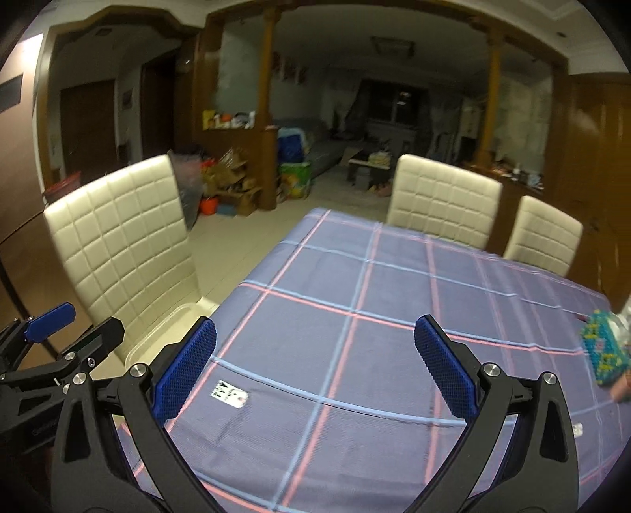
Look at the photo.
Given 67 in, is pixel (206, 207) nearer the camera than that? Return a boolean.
false

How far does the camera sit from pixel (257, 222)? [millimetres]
2278 mm

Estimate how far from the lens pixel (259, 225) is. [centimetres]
223 cm

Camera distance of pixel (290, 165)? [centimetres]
261 cm

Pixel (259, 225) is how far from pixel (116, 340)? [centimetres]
219 cm

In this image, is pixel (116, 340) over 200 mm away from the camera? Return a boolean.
false

